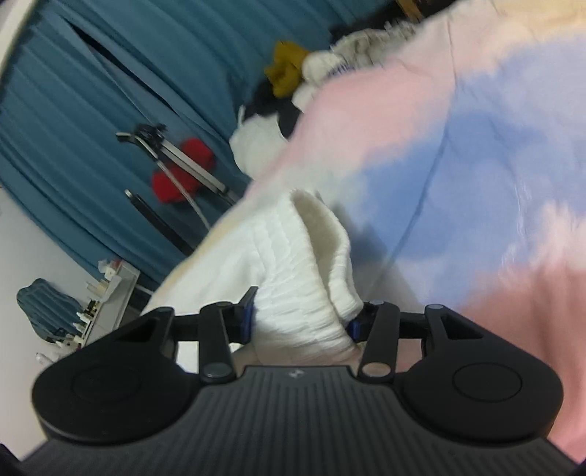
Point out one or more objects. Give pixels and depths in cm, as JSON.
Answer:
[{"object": "small cluttered shelf", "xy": [109, 293], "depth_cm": 133.4}]

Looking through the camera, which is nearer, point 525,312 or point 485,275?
point 525,312

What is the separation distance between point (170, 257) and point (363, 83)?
1.741 meters

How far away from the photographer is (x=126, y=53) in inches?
41.27

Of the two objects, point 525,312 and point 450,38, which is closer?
point 525,312

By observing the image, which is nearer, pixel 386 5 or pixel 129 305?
pixel 386 5

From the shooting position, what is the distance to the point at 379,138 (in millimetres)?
314

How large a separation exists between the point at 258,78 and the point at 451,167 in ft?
4.413

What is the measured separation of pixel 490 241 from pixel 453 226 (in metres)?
0.037

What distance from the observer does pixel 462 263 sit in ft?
0.546

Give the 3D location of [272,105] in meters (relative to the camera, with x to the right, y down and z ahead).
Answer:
(-0.112, -0.528, 1.067)

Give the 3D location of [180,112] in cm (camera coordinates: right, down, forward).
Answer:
(-65.2, -65.0, 129.9)

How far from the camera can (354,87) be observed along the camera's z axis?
1.352 ft

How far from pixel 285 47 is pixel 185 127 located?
27.74 inches

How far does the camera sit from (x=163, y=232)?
1177mm

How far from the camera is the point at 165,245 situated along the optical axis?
1706 mm

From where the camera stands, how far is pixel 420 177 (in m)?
0.244

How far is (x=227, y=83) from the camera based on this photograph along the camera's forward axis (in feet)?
4.155
